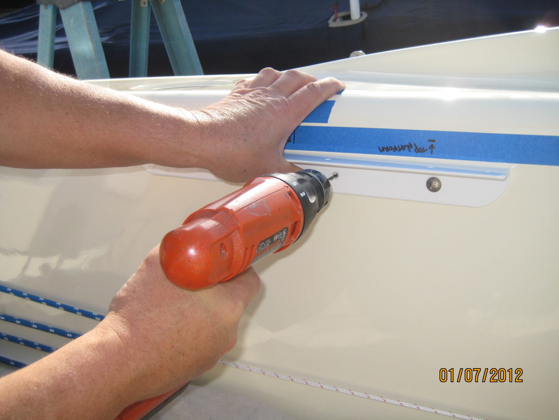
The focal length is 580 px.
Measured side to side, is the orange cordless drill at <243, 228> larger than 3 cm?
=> yes
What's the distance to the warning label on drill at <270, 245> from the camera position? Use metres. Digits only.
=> 0.597
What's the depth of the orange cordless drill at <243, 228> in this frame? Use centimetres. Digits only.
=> 56.0
